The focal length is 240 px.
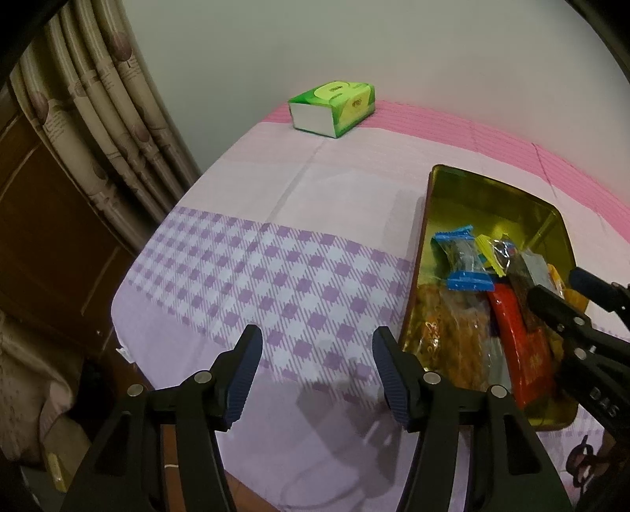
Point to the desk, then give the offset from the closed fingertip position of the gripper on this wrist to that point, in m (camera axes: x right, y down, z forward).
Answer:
(315, 205), offset (-0.001, -0.104, 0.137)

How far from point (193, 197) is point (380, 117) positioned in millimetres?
352

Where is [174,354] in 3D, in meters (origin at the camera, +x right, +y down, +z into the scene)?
(-0.140, 0.087, 0.199)

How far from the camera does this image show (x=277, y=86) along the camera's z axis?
1.553 ft

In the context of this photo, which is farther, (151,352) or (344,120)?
(344,120)

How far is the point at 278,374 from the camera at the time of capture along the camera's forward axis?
0.176m

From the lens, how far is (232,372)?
7.8 cm

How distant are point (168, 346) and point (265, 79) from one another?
0.604 metres

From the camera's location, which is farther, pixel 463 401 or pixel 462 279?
pixel 462 279

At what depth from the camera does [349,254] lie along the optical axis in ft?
0.742

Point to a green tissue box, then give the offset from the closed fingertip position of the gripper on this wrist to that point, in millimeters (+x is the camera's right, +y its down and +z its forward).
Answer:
[332, 106], offset (25, -270, 168)

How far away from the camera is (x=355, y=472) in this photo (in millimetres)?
129

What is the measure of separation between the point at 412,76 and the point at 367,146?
22.9 centimetres

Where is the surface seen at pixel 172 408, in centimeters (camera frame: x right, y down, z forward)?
(-4.9, 4.8, 6.1)

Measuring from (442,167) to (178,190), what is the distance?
0.939 m

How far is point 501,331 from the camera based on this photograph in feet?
0.482

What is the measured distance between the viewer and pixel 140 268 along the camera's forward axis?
0.871 feet

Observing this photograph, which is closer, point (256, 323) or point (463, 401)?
point (463, 401)

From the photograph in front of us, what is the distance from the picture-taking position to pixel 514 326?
0.455 feet
